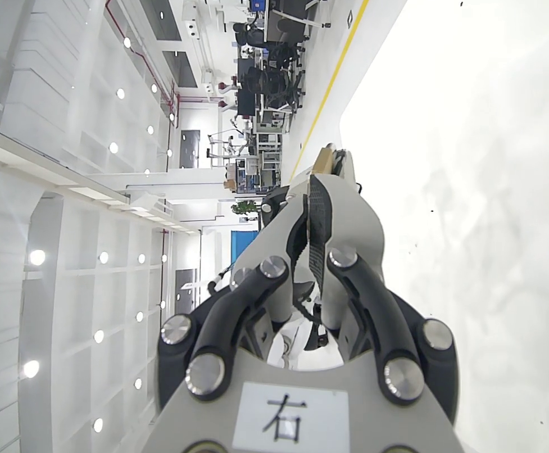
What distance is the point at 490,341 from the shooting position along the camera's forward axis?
27.6 cm

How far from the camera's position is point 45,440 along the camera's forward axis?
3.32m

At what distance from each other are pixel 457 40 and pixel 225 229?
6560 mm

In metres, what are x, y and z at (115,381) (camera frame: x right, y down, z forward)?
(-2.725, 2.673, 4.928)

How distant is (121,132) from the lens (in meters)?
5.06

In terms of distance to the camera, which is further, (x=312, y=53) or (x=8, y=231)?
(x=312, y=53)

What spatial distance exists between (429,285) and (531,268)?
0.16 meters

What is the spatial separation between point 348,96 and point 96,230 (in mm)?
4438

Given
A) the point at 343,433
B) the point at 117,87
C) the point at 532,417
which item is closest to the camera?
the point at 343,433

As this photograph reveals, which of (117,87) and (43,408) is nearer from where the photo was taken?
(43,408)

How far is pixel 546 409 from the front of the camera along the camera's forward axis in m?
0.22

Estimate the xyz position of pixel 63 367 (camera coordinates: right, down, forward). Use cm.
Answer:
(-283.8, 190.9, 379.8)

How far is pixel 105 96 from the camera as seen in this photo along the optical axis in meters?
4.49

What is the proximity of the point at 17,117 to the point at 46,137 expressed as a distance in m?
0.42

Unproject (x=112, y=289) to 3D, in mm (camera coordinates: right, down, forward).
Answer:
(-2841, 1104, 4974)

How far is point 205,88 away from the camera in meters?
6.14

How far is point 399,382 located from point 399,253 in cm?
41.3

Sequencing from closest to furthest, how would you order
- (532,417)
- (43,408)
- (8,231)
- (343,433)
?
(343,433) → (532,417) → (8,231) → (43,408)

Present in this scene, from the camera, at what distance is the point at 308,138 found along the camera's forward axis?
417.9 cm

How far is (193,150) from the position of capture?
6285mm

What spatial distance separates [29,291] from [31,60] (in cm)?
277.4

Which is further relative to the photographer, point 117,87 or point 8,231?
point 117,87

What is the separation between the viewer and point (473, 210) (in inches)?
10.70
